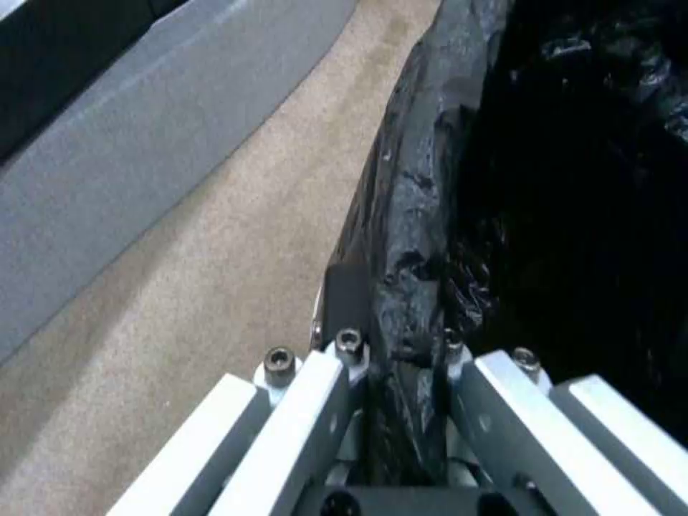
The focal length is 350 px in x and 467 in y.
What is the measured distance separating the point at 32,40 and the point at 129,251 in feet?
0.842

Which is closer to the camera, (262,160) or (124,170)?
(124,170)

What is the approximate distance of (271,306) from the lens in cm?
49.5

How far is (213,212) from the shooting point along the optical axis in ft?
1.799

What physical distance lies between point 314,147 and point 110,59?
0.315 metres

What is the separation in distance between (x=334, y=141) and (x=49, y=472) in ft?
1.712

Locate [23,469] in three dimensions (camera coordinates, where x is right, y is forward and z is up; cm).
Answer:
(-36.4, 39.2, -17.9)

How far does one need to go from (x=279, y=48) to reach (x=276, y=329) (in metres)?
0.353

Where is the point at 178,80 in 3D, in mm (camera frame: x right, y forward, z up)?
(-216, 451, 174)

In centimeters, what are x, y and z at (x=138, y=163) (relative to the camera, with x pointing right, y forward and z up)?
(-27.1, 45.7, 9.4)

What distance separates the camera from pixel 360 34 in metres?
0.761

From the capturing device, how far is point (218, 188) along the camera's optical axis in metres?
0.568

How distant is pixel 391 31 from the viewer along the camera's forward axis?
77.6 centimetres

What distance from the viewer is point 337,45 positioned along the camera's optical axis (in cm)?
73.8

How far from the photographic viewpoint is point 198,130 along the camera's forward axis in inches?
20.25

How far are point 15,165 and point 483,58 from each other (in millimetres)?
431

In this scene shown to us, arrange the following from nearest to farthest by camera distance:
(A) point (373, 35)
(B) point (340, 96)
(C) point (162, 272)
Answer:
(C) point (162, 272)
(B) point (340, 96)
(A) point (373, 35)

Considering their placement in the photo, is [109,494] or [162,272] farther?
[162,272]

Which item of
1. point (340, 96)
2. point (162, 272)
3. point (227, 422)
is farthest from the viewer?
point (340, 96)

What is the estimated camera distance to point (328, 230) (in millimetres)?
551

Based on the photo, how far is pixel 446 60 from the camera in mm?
121

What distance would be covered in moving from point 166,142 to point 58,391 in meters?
0.271

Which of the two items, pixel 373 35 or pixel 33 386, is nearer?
pixel 33 386
